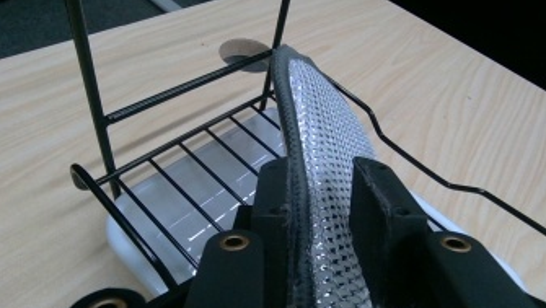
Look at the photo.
distance from camera to the point at x=465, y=224?
Answer:
Approx. 23.2cm
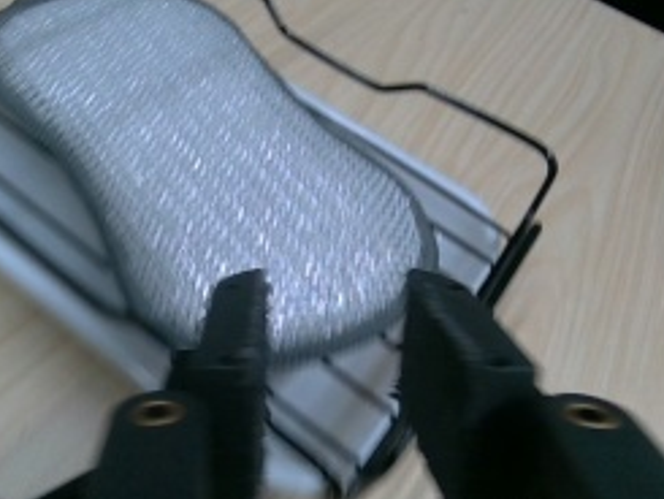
distance from camera to the point at x=510, y=191?
Answer:
Approx. 28.5cm
